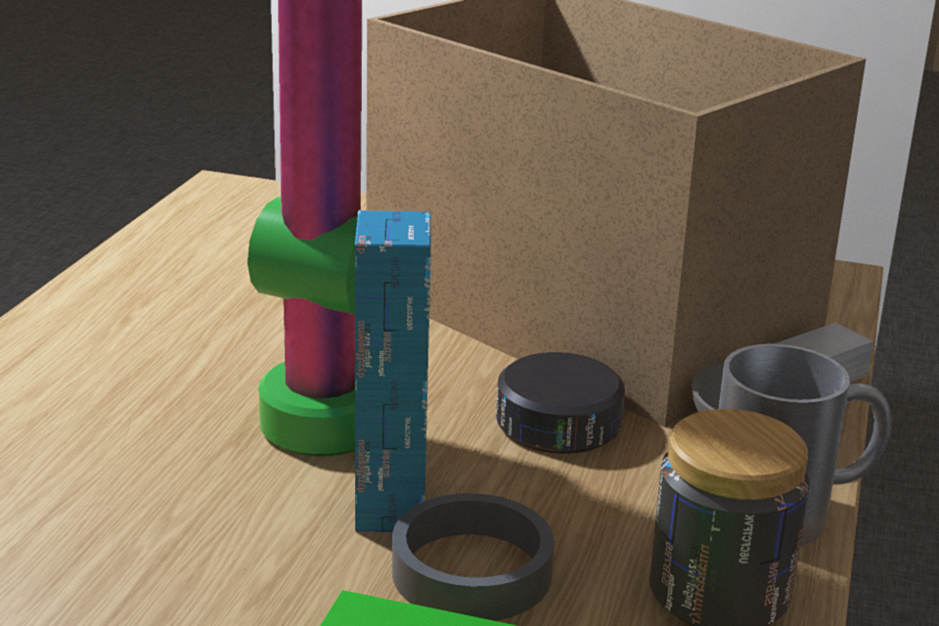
[INFO] the box at (390,365) vs the spot at pixel (417,173) closest: The box at (390,365)
[INFO] the can at (559,402) → the box at (390,365) length: 16.6 cm
[INFO] the spot at pixel (583,169) ↔ the jar at (729,518) distance: 30.4 cm
[INFO] the jar at (729,518) camera depth: 75.9 cm
[INFO] the can at (559,402) camera range: 95.0 cm
[INFO] the spot at pixel (555,193) depth estimate: 100.3 cm
[INFO] the spot at pixel (753,188) camera distance: 97.7 cm
[INFO] the spot at pixel (659,460) depth estimate: 95.7 cm
